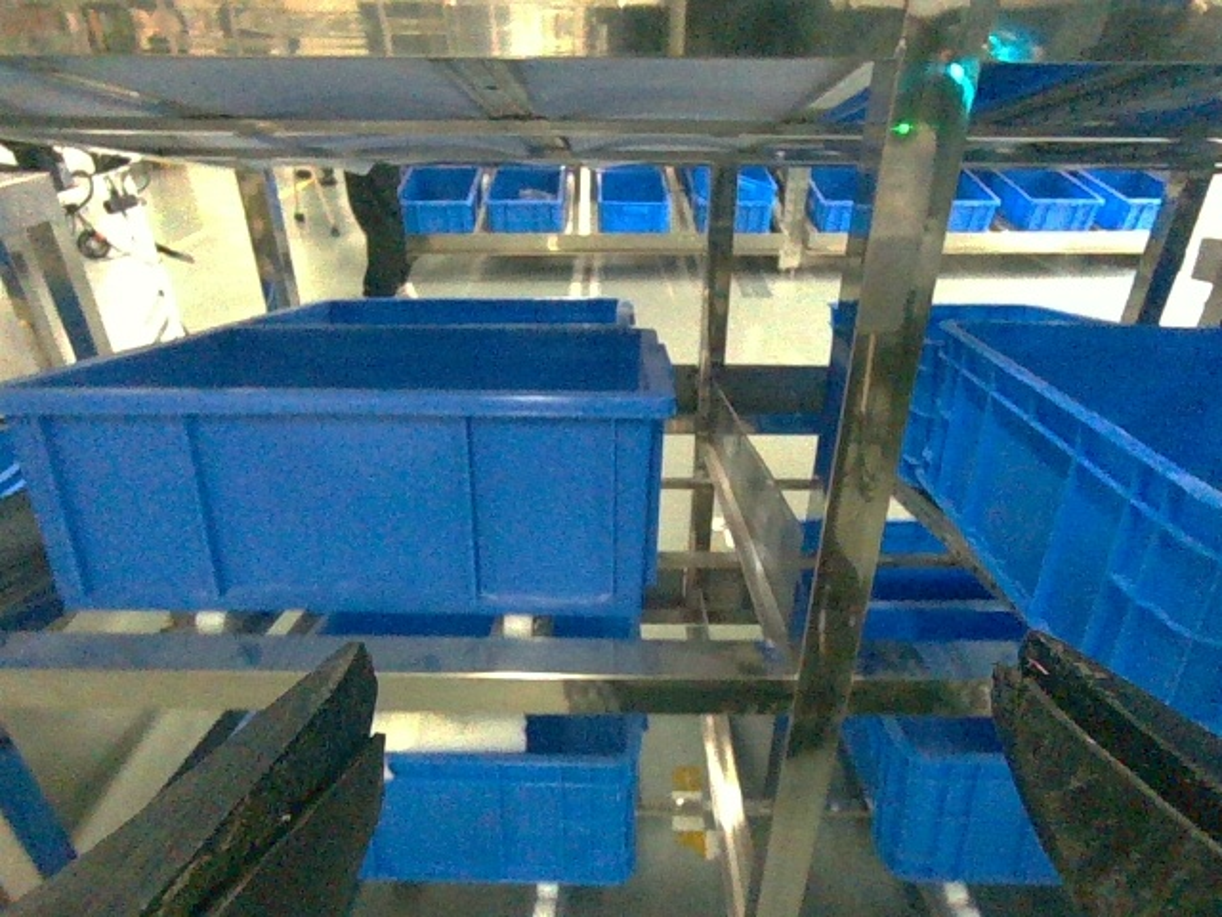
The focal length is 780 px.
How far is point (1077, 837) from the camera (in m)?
0.087
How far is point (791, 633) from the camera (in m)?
0.532
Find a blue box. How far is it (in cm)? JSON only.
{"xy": [243, 469], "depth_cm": 51.9}
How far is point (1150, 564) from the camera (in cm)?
42.5
